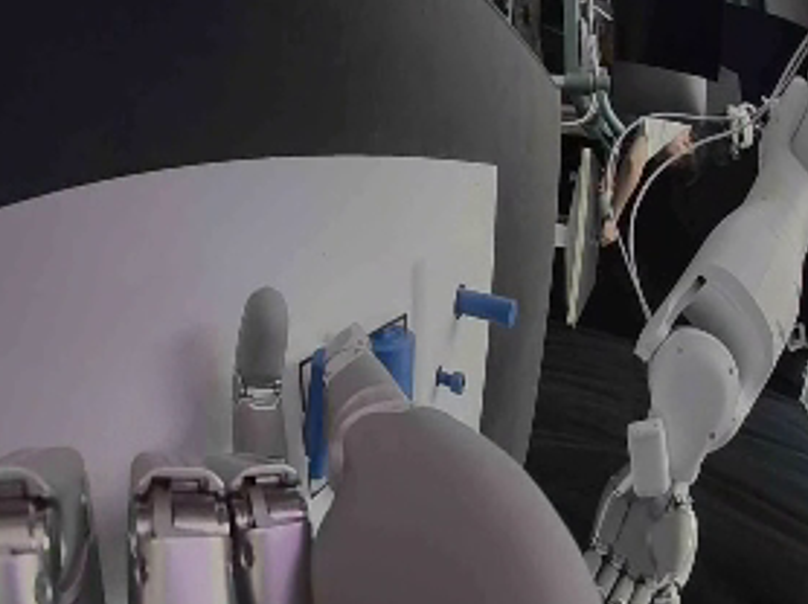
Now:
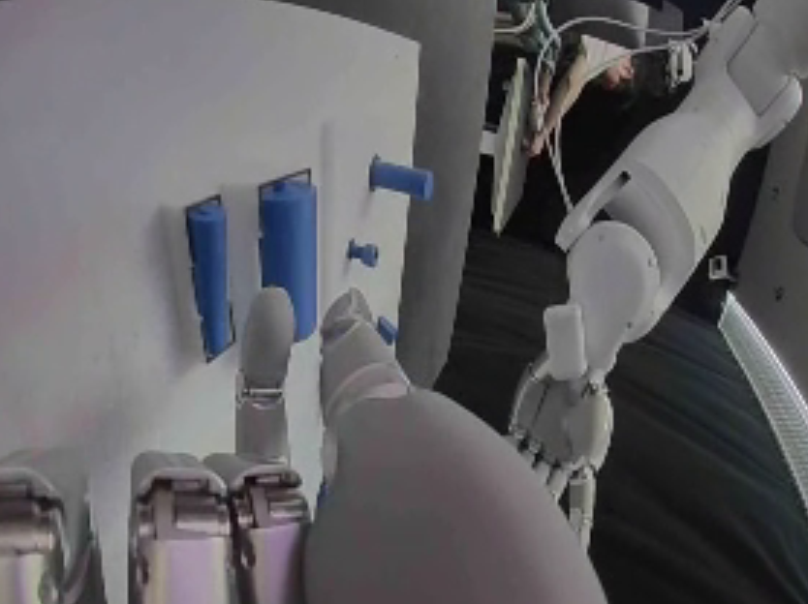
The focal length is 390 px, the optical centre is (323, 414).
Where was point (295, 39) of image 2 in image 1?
[387, 187]
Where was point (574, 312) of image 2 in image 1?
[656, 428]
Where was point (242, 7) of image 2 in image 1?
[341, 164]
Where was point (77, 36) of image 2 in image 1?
[199, 207]
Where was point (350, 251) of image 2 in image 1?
[438, 378]
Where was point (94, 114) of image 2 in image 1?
[216, 280]
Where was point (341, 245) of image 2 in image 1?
[430, 373]
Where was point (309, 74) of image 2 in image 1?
[400, 218]
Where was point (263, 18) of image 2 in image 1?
[359, 173]
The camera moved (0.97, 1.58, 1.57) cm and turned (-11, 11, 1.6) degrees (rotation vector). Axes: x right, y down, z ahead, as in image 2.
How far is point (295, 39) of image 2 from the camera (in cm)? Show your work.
Same point in image 1: (387, 187)
Lens distortion: too large to triangulate
Estimated depth ~ 16.1 cm
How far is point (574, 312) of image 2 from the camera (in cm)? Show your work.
Same point in image 1: (656, 428)
Lens distortion: too large to triangulate
Estimated depth ~ 26.4 cm
